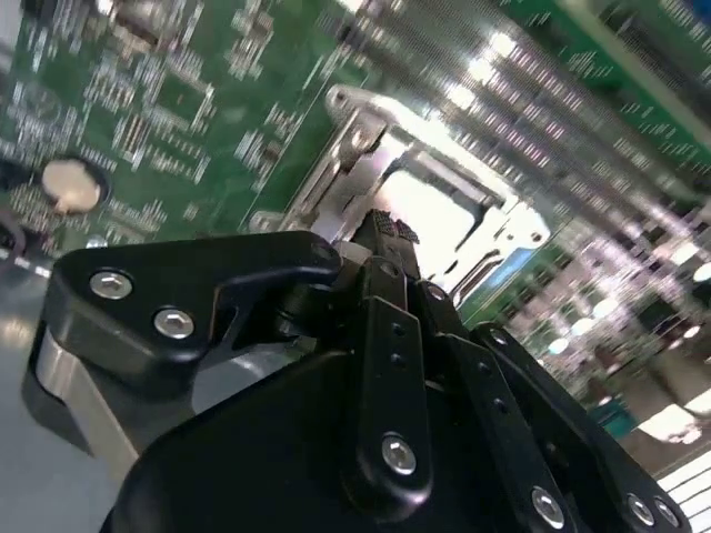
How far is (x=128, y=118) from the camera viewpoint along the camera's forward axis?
15.4 cm

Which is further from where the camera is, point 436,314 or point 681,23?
point 681,23

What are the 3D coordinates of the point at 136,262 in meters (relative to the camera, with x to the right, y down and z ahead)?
(-0.038, 0.000, 0.077)

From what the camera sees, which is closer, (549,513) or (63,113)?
(549,513)

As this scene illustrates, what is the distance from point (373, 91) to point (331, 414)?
113 millimetres

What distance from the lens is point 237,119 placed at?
6.08 inches

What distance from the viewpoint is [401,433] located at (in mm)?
66

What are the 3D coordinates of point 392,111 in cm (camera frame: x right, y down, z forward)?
(1.3, -5.2, 15.1)

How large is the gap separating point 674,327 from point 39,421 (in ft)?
0.751

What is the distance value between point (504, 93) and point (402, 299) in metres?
0.083

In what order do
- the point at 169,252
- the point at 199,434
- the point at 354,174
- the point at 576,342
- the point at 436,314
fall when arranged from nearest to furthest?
the point at 199,434
the point at 169,252
the point at 436,314
the point at 354,174
the point at 576,342

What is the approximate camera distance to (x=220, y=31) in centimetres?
14.0

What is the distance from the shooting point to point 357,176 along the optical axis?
0.158m

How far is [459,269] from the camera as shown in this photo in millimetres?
180

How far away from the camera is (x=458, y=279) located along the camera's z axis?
7.21 inches

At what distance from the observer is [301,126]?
155 mm

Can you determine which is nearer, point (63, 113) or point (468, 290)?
point (63, 113)

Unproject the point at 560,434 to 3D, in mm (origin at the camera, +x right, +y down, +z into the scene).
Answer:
(45, 37, 94)

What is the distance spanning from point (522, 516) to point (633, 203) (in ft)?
0.488

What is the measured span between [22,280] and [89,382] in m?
0.138

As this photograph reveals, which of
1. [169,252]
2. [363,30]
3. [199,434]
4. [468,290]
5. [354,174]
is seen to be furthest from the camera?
[468,290]

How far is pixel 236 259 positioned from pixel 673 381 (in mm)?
208

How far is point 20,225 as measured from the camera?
0.175 m
